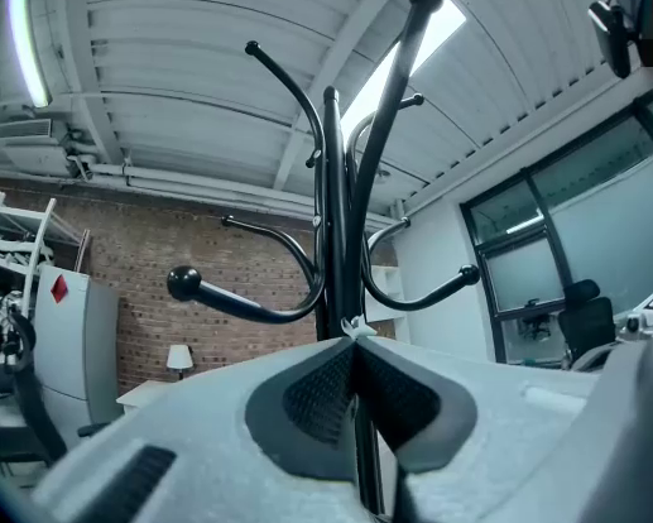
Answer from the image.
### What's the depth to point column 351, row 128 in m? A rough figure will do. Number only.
1.1

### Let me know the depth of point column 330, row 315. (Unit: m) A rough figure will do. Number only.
0.2

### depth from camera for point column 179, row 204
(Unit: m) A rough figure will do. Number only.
1.8

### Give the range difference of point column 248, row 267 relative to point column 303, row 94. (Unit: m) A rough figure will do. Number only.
1.8

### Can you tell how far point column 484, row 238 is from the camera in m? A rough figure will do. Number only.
2.0

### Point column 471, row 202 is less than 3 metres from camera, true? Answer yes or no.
yes

